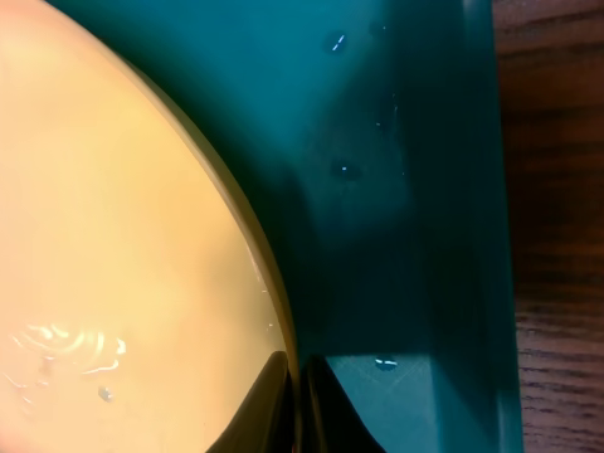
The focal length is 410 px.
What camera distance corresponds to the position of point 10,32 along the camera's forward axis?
0.11 metres

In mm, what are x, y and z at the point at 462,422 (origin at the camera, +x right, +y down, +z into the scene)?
(39, 47, 99)

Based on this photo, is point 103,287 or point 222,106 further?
point 103,287

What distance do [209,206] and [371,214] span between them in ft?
0.13

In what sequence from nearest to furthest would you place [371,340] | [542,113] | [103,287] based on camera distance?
1. [542,113]
2. [371,340]
3. [103,287]

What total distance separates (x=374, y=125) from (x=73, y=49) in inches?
3.13

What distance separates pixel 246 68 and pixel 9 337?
13.0cm

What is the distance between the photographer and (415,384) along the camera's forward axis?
10.0cm

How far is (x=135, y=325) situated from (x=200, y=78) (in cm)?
7.3

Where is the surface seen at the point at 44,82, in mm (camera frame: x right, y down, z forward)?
(-69, -39, 107)

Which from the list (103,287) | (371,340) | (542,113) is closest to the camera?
(542,113)

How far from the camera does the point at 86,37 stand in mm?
101

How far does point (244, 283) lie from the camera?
0.10m

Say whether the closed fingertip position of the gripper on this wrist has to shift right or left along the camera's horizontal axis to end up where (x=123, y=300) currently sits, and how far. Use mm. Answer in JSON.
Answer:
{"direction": "left", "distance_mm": 50}

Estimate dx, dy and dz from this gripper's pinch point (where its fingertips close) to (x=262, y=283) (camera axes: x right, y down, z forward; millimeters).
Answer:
(-8, -20, 7)

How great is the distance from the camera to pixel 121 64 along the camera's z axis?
98mm

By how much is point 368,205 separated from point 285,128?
2.5 cm

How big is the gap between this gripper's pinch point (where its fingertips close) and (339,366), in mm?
15

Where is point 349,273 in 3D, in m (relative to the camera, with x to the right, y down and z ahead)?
(0.011, 0.011, 0.095)

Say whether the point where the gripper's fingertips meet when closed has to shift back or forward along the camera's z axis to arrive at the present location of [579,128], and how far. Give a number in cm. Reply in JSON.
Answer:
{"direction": "back", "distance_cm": 2.0}

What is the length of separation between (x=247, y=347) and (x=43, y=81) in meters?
0.09

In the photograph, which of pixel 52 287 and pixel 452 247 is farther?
pixel 52 287

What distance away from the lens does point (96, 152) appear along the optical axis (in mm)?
107

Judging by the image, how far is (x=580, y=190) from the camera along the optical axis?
0.08m

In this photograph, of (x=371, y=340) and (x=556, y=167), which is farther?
(x=371, y=340)

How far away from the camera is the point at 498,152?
0.08 m

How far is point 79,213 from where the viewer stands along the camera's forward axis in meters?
0.12
